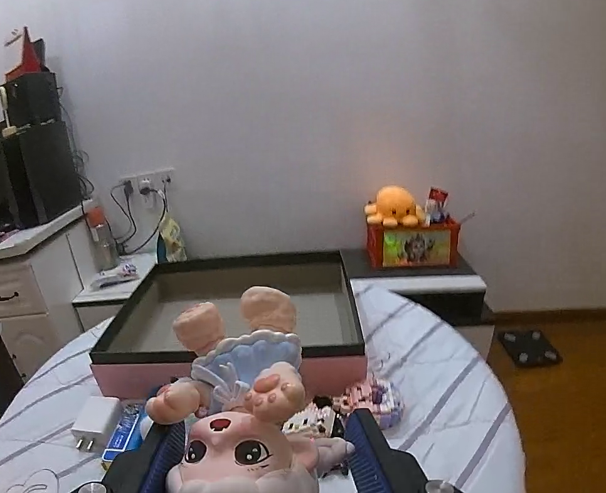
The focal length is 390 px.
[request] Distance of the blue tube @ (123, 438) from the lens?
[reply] Relative to the camera, the blue tube @ (123, 438) sits at a depth of 0.29 meters.
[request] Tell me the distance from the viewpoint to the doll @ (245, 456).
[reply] The camera is separated from the doll @ (245, 456) by 0.08 meters.
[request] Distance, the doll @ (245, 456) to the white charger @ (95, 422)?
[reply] Going straight from the doll @ (245, 456) to the white charger @ (95, 422) covers 0.30 meters.
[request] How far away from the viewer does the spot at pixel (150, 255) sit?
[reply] In camera coordinates, the spot at pixel (150, 255) has a depth of 1.50 meters.
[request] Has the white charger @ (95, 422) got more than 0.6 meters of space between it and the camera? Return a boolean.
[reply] false
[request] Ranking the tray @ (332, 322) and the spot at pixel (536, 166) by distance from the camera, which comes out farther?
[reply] From the camera's viewpoint, the farther of the tray @ (332, 322) and the spot at pixel (536, 166) is the spot at pixel (536, 166).
